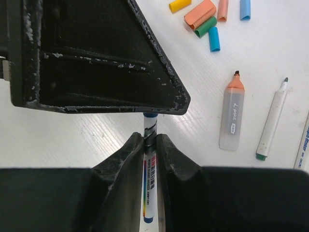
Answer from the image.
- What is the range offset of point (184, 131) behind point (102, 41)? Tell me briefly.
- Estimated 171 mm.
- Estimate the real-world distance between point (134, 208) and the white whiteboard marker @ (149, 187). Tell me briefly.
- Around 85 mm.
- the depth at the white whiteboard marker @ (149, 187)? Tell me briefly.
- Its depth is about 162 mm.
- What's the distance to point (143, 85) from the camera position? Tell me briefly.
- That's 99 mm.
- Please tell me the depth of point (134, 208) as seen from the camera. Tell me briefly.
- 80 mm from the camera.
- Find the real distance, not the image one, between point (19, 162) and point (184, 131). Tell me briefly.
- 241 mm
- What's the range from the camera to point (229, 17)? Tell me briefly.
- About 258 mm.
